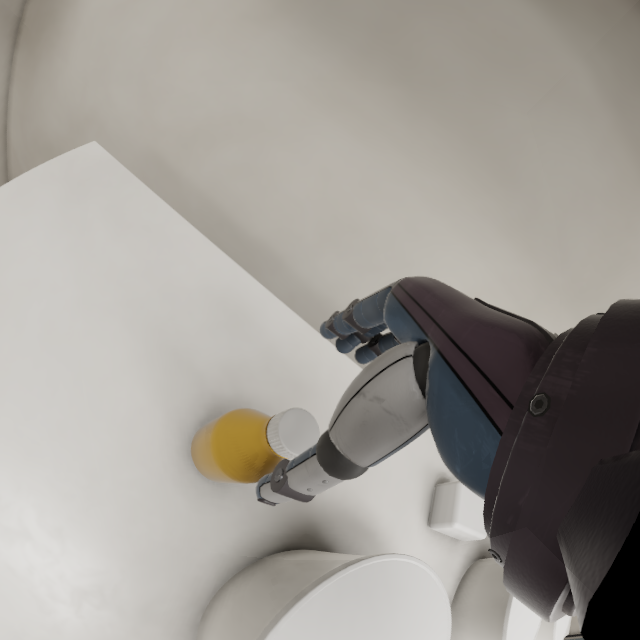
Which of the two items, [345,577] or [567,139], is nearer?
[345,577]

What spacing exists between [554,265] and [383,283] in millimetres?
357

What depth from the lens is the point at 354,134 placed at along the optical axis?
1.454 ft

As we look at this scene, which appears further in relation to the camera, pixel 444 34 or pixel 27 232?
pixel 444 34

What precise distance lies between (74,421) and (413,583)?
0.369m

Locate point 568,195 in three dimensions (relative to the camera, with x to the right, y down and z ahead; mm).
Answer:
(423, -212, 370)

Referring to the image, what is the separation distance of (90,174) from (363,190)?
0.455 metres

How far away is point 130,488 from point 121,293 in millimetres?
216

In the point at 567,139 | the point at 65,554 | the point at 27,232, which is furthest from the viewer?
the point at 567,139

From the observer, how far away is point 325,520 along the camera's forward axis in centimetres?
33.4

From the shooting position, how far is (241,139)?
502mm

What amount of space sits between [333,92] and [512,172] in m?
0.320

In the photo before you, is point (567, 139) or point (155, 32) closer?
point (567, 139)

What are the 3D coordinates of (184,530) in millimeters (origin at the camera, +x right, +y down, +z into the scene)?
(-136, 211, 235)

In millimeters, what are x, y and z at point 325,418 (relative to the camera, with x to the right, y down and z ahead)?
(8, 137, 412)

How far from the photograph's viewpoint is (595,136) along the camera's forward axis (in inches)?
11.19

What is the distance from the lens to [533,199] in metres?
0.404

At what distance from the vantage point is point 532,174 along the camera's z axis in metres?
0.378

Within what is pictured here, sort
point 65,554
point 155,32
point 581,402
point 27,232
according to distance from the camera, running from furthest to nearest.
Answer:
point 155,32 > point 27,232 > point 65,554 > point 581,402

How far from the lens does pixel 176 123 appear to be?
505 mm

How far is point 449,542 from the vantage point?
0.440 m

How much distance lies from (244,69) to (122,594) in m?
0.745

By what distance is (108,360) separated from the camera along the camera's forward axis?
0.267 metres
